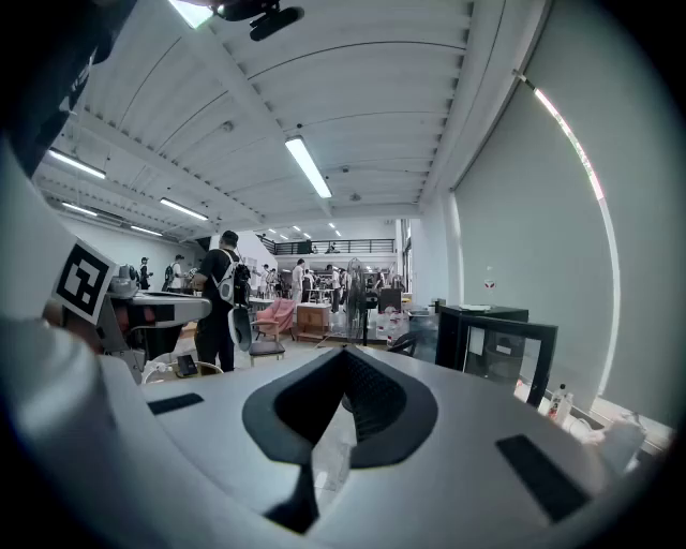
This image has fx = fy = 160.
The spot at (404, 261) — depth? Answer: The camera is 458.9 centimetres from the spot at (404, 261).
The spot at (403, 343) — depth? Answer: The camera is 152.5 centimetres from the spot at (403, 343).
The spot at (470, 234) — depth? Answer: The camera is 169.3 centimetres from the spot at (470, 234).
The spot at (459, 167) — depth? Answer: The camera is 159.7 centimetres from the spot at (459, 167).
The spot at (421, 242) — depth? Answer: The camera is 331.0 centimetres from the spot at (421, 242).
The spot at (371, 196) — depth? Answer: The camera is 312.5 centimetres from the spot at (371, 196).
